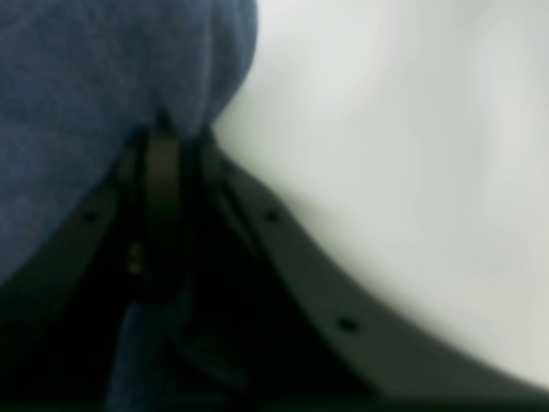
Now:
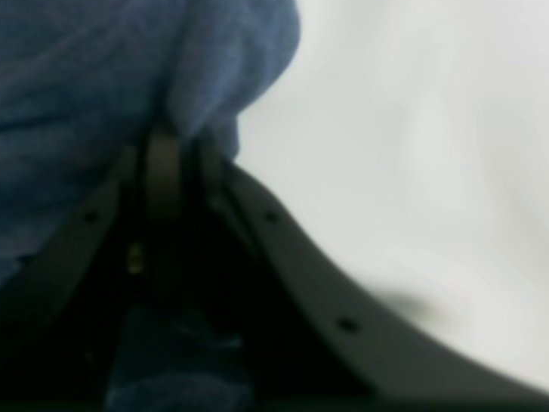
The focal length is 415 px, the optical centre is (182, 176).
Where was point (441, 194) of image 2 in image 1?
out of view
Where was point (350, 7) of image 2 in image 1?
[401, 83]
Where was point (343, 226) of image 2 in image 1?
hidden
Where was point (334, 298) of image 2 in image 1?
on the gripper
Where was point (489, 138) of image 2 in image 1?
out of view
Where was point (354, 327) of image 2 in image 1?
on the gripper
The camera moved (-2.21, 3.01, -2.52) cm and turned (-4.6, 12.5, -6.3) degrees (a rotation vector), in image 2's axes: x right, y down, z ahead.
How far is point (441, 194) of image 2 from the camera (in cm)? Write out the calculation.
In image 1: out of view, so can't triangulate
Depth by eye ≈ 13.5 cm
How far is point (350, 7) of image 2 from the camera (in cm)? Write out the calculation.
In image 1: (401, 83)
Lens distortion: small
Corrected for the turn = (401, 83) rotated by (4.6, -12.5, 6.3) degrees = (308, 75)
Disparity in y = 75 - 7 = 68 px
Pixels from centre = 75 - 176 = -101 px
Depth = (focal length * move down - pixels from centre * move ahead) / disparity = (415 * 3.01 - (-101) * (-2.52)) / 68 = (1249.15 - 254.52) / 68 = 994.63 / 68 = 14.6 cm
